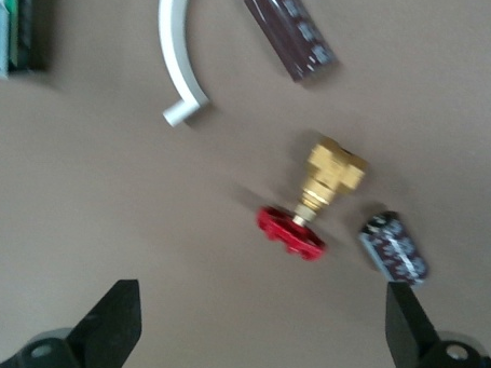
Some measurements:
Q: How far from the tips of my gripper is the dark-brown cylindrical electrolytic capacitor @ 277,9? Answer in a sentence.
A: From the fingertips, the distance to the dark-brown cylindrical electrolytic capacitor @ 277,9 comes to 16.6 cm.
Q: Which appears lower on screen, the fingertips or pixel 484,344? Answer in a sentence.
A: In the image, pixel 484,344 appears lower than the fingertips.
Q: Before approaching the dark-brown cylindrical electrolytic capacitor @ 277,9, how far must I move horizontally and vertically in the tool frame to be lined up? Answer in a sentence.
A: To center the dark-brown cylindrical electrolytic capacitor @ 277,9 on the tool axis, the gripper moves 0.3 cm right and 13.5 cm up.
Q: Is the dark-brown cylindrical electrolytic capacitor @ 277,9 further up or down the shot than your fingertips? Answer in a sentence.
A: In the shot, the dark-brown cylindrical electrolytic capacitor @ 277,9 appears further up.
